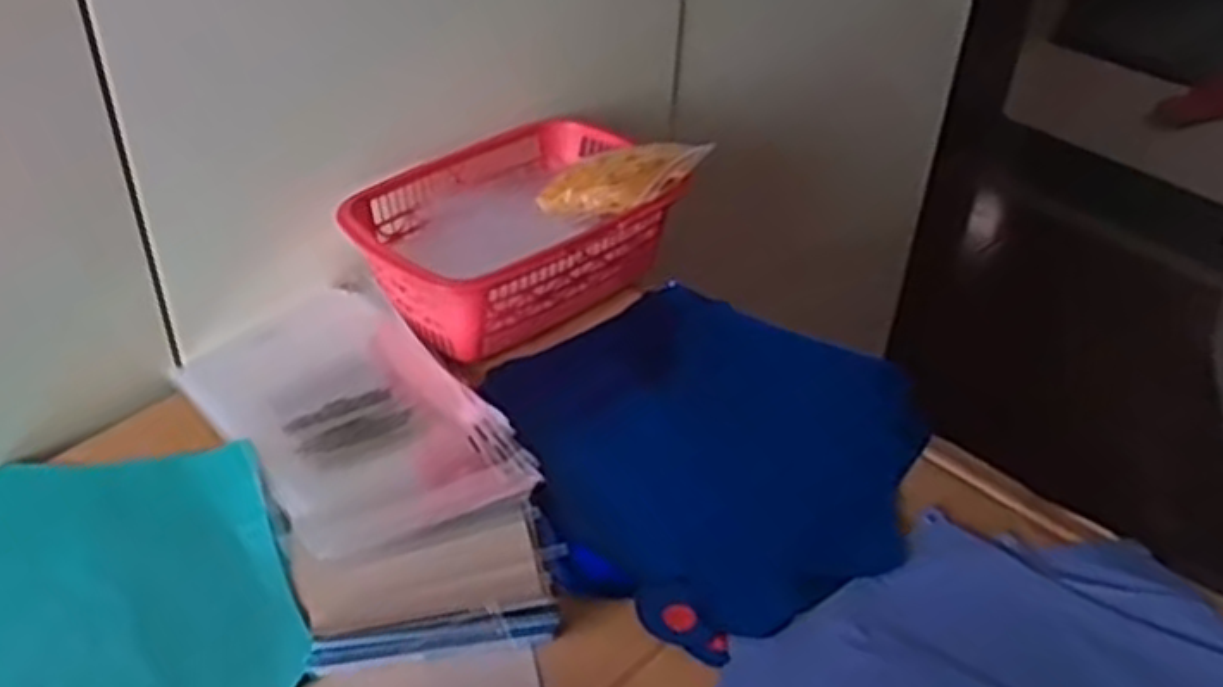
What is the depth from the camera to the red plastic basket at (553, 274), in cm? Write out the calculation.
Edges: (391, 305), (686, 179)
Actual size across the line of sight ≈ 21.2 cm
Size in the image = √((686 - 391)² + (305 - 179)²) = 321 px
Focal length ≈ 1100 px
Distance from the camera = focal length × actual size / size in the image = 1100 × 21.2 / 321 = 72.6 cm
